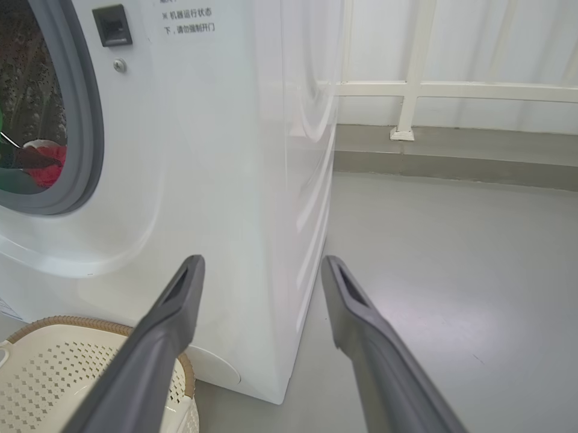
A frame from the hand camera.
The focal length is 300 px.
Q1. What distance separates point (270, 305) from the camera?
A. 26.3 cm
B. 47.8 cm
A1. A

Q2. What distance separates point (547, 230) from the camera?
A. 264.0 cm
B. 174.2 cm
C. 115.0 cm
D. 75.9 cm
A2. D

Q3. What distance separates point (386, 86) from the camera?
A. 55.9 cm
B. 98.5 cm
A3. B

